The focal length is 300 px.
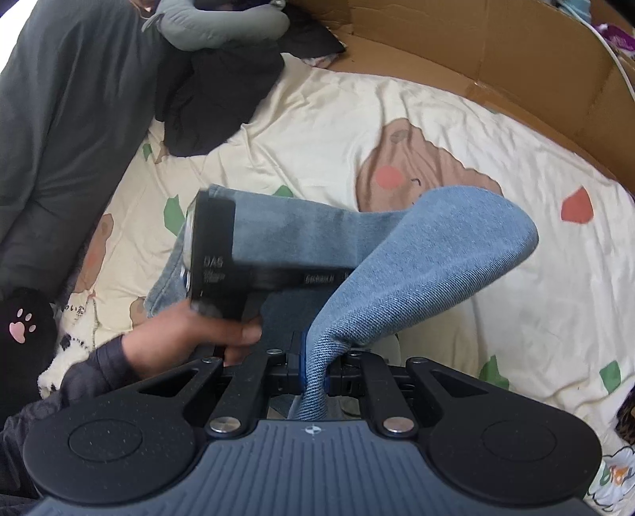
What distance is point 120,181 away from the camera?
0.56 meters

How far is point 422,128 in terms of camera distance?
0.41m

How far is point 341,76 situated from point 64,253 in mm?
715

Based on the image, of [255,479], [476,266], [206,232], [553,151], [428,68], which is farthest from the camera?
[428,68]

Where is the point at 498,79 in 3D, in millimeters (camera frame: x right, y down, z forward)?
(328, -345, 382)

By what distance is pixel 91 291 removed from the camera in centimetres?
51.2

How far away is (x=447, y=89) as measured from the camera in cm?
43.6

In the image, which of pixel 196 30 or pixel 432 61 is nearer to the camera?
pixel 196 30

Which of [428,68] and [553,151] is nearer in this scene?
[553,151]

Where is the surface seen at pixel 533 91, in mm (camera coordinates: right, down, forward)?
(370, -306, 336)

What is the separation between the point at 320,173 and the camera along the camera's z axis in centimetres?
42.8

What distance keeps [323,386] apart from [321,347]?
0.01 m

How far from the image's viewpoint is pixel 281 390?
0.09 meters

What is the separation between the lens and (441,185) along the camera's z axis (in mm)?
378

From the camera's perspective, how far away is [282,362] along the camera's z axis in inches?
3.98

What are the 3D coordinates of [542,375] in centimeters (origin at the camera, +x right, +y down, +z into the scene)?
(29.2, 13.8, 28.5)

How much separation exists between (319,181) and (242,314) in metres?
0.24

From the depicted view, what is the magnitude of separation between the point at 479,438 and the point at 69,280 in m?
0.82

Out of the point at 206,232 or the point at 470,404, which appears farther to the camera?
the point at 206,232

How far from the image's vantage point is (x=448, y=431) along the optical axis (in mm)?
56

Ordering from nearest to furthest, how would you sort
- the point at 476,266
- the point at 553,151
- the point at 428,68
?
the point at 476,266 < the point at 553,151 < the point at 428,68

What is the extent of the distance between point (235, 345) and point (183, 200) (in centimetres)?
31.4

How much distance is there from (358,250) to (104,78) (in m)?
0.62
